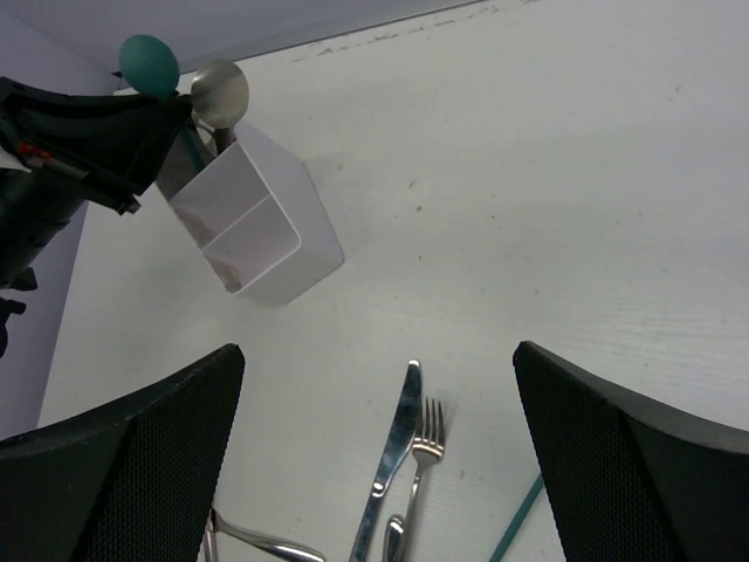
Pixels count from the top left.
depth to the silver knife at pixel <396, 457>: 15.5 inches
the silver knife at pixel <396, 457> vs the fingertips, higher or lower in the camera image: lower
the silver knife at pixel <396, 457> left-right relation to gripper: right
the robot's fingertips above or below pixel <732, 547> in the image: above
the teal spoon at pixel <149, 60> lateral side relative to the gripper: left
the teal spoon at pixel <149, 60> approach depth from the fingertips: 10.6 inches
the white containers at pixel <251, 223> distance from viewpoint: 16.4 inches
